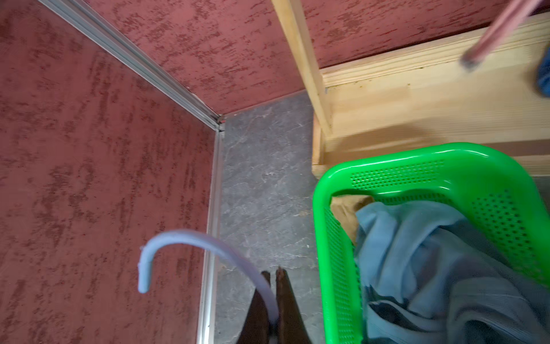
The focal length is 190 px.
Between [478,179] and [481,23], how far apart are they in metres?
0.319

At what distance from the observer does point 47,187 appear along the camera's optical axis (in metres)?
0.294

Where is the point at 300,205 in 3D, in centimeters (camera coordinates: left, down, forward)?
(-6.2, 7.6, 44.1)

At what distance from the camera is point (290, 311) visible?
6.8 cm

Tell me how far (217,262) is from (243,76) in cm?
45.3

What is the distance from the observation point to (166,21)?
1.234ft

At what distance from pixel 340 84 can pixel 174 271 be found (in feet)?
1.934

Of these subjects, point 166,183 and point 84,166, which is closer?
point 84,166

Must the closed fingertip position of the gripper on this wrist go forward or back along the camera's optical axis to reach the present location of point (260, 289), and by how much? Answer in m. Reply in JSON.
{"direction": "back", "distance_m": 0.020}

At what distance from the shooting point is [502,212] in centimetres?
25.8

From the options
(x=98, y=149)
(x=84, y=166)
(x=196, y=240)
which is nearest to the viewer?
(x=196, y=240)

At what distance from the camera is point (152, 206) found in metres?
0.441

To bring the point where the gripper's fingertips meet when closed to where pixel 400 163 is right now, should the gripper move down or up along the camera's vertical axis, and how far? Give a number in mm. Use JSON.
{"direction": "up", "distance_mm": 61}

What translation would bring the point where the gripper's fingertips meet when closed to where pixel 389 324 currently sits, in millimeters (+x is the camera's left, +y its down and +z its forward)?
(-157, 142, 163)

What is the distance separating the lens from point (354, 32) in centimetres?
39.5

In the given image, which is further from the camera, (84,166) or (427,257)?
(84,166)

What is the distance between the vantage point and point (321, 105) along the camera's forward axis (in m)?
0.348

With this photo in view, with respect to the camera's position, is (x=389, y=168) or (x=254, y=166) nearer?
(x=389, y=168)

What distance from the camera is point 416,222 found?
0.296 meters

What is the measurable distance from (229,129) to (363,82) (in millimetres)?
386

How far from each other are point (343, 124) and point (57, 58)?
0.543 metres

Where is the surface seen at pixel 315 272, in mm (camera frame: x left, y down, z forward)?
(-86, 192, 388)

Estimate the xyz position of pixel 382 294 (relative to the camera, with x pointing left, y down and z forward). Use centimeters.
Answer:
(-16.7, 17.6, 29.2)

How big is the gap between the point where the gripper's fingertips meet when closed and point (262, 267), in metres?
0.375

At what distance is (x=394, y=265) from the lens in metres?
0.285

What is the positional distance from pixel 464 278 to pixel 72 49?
0.684 m

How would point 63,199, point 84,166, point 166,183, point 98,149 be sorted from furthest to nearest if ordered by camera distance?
1. point 166,183
2. point 98,149
3. point 84,166
4. point 63,199
